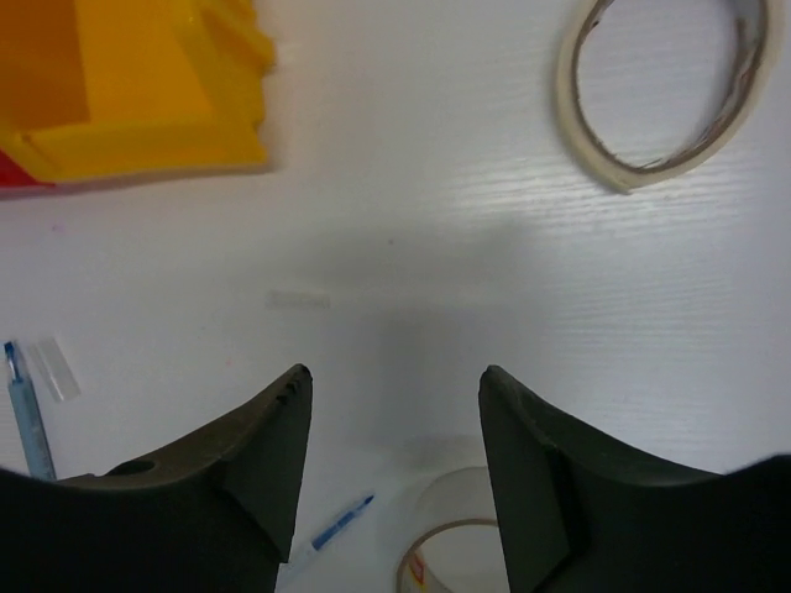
- the blue pen near (20, 386) forward distance from tips along the tool axis (centimeters): 7.9
- the beige tape roll near (602, 163) L/R of the fingertips: right
- the blue pen near (20, 386) side-to-side offset from the gripper axis (centimeters): left 23.4
